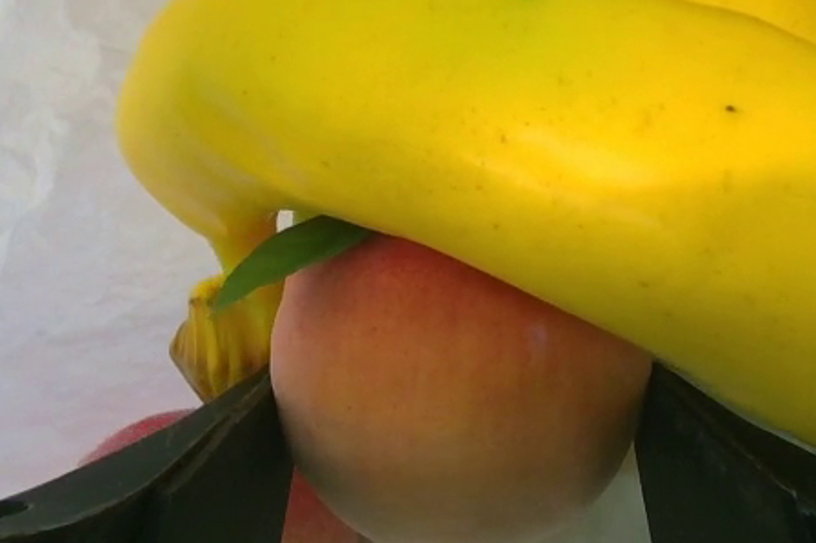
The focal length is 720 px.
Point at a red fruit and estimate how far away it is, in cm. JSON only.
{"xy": [457, 413], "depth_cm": 10.8}
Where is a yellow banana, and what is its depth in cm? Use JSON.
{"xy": [660, 162], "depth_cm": 6.8}
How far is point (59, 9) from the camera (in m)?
0.323
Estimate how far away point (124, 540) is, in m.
0.074
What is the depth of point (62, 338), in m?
0.304
